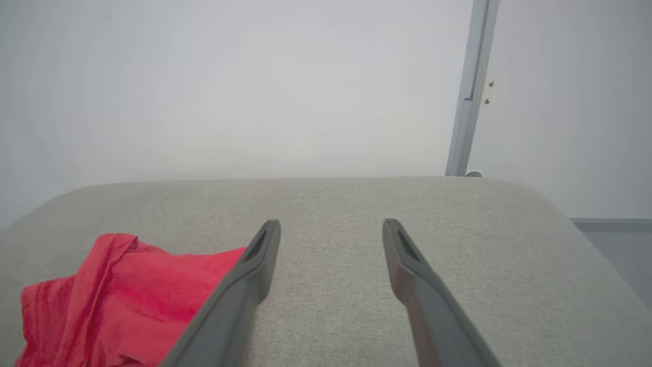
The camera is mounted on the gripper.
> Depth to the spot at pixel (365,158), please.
Roughly 637 mm.
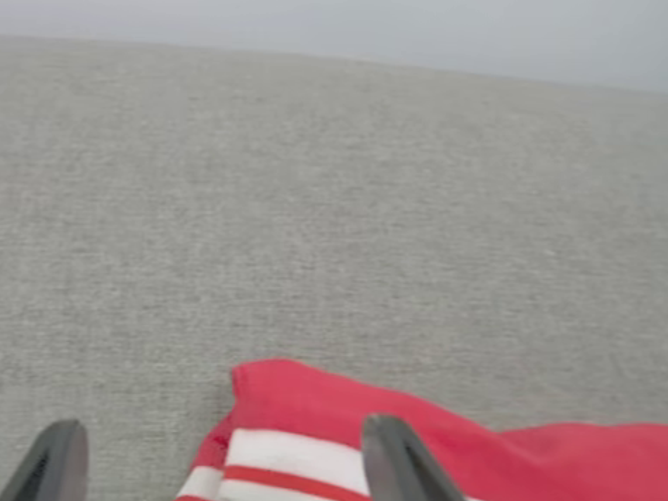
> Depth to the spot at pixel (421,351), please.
Roughly 226 mm.
